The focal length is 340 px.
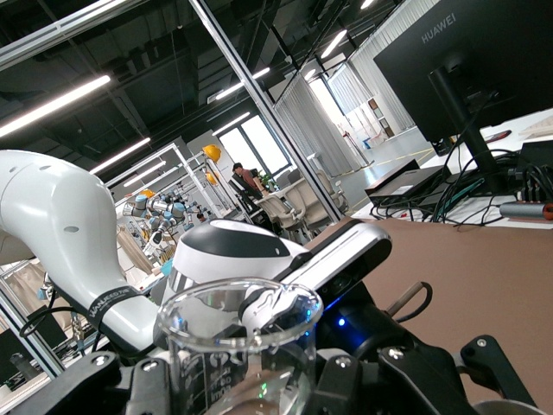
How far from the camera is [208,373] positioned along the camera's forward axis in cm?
9.5

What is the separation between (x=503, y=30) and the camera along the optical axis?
662 millimetres

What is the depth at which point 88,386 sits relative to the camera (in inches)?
3.70

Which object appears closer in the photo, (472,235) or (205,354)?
(205,354)

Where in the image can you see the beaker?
(238,347)

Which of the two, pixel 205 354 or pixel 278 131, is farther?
pixel 278 131

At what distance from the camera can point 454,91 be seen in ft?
2.532

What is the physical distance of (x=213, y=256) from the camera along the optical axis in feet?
0.865

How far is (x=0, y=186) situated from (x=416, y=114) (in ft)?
3.310

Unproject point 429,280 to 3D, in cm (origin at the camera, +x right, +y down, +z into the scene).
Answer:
(28.4, 13.4, 62.5)

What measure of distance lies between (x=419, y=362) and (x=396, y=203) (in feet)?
3.354

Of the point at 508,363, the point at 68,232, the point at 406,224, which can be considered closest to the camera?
the point at 508,363

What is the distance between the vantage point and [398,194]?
3.520ft

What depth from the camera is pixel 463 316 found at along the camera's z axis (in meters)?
0.490

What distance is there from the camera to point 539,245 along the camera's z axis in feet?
1.742

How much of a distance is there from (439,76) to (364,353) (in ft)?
2.498

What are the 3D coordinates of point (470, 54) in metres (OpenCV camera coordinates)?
(0.433, -0.347, 0.747)

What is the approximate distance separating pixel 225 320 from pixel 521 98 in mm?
848
